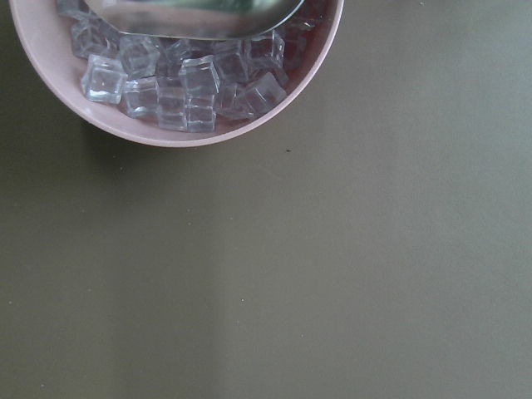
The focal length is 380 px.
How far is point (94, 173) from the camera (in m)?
0.328
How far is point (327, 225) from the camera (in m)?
0.327
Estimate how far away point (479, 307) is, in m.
0.328
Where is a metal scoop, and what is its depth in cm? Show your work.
Position in the image: (214, 20)
Edge pixels: (105, 19), (285, 19)
Size in pixels = 285 - 105 = 180 px
True size ≈ 11.8 cm
Distance = focal length * true size / size in pixels = 380 * 11.8 / 180 = 24.9 cm
